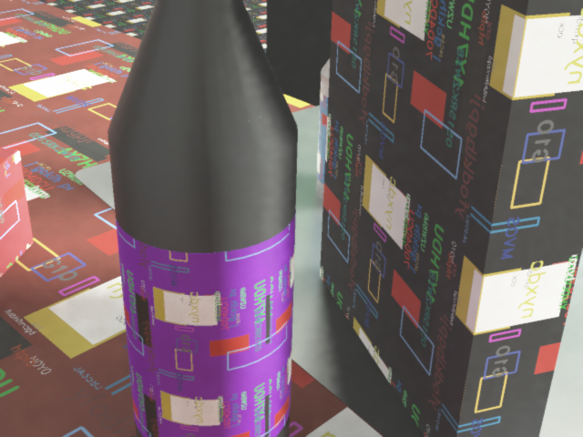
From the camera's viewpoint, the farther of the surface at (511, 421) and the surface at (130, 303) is the surface at (511, 421).
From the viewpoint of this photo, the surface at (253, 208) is 309 mm away.
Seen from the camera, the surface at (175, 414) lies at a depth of 354 mm.
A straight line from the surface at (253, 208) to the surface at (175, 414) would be 107 mm long.
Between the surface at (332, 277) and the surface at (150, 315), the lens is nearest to the surface at (150, 315).
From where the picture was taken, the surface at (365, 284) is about 487 mm away.
